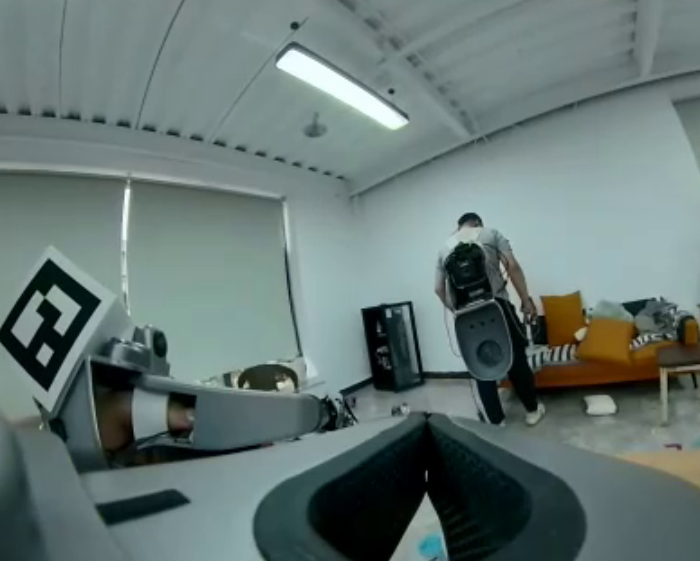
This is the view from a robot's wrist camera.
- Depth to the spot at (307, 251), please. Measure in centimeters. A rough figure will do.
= 340
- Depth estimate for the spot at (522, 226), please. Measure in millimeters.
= 2318
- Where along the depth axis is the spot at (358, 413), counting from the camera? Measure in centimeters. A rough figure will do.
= 259
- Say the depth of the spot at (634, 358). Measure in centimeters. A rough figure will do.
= 115
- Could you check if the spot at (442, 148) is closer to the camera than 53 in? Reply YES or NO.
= NO
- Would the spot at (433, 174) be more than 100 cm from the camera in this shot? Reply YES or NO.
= YES
